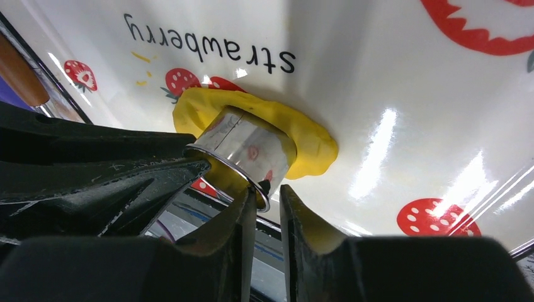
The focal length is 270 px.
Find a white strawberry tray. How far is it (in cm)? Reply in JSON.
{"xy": [405, 72], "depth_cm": 10.4}
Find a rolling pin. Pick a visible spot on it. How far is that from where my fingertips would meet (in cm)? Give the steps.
Where the fingertips would meet: pixel (268, 187), depth ~ 14.9 cm
Rolling pin: pixel (17, 73), depth ~ 27.2 cm
Ahead = object depth - fingertip depth = 27.2 - 14.9 = 12.3 cm
Right of the fingertips ~ -25.4 cm
Down from the fingertips ~ -10.0 cm
Straight-line distance = sqrt(ahead**2 + right**2 + down**2) = sqrt(12.3**2 + (-25.4)**2 + (-10.0)**2) = 29.9 cm
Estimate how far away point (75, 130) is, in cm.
14.1
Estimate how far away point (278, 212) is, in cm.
26.1
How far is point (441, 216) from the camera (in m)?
0.15
